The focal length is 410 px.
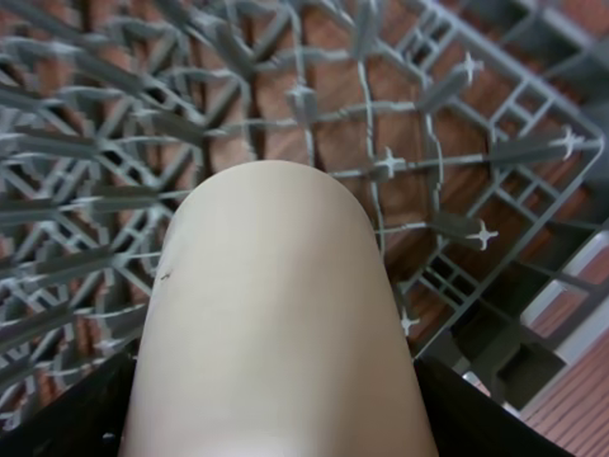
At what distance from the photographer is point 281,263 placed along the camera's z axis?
7.8 cm

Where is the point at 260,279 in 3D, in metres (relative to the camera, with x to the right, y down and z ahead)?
(-0.008, 0.009, 0.075)

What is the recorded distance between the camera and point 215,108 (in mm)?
267

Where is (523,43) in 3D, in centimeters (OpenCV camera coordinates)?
(12.1, -10.3, 23.6)

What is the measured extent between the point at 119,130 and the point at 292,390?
26.2 centimetres

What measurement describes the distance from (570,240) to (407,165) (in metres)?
0.097

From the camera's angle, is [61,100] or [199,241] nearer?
[199,241]

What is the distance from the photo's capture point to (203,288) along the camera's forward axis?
7.6 cm

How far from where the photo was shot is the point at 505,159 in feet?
0.832

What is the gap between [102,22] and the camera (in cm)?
26.7

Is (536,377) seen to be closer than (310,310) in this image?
No

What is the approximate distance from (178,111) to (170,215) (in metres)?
0.070

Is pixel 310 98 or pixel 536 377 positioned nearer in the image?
pixel 536 377

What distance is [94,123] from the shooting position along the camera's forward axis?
0.896ft

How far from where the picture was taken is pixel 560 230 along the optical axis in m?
0.247

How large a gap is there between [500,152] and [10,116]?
1.070 ft

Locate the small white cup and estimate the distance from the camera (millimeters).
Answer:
(270, 305), 72 millimeters

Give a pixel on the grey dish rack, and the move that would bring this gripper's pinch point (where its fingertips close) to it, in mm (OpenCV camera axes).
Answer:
(22, 191), offset (-195, -61, 184)

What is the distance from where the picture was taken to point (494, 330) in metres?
0.222
